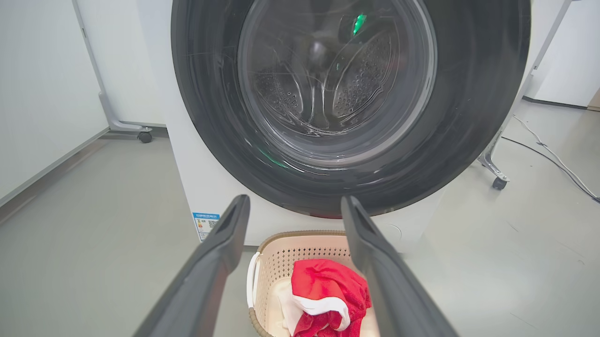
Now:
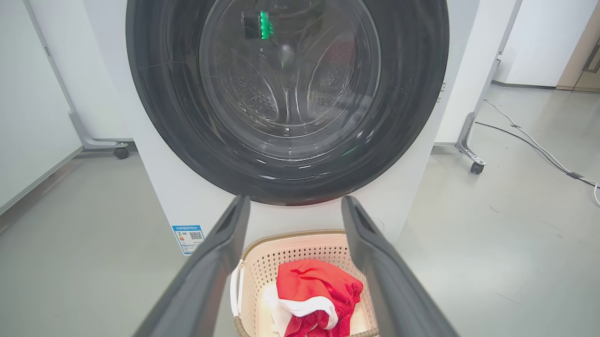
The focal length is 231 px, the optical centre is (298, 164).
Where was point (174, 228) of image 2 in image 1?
[194, 215]
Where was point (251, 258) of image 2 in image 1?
[268, 251]
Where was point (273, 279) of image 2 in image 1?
[285, 274]
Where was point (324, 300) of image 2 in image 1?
[338, 301]
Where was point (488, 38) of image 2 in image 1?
hidden
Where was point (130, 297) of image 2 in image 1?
[146, 277]
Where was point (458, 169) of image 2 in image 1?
[479, 183]
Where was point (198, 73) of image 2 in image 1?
[234, 65]
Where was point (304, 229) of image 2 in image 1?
[320, 229]
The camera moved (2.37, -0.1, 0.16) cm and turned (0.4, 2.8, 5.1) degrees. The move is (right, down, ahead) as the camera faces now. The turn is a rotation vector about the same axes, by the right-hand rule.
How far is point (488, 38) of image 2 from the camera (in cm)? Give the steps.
In image 1: hidden, so can't triangulate
Estimated depth ~ 85.2 cm
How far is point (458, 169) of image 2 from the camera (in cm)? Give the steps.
In image 1: (479, 183)
Lens distortion: small
Corrected for the turn = (479, 183) rotated by (-0.4, -2.8, -5.1) degrees = (462, 169)
Parallax in x = 462 - 458 = 4 px, too small to triangulate
Estimated depth ~ 102.5 cm
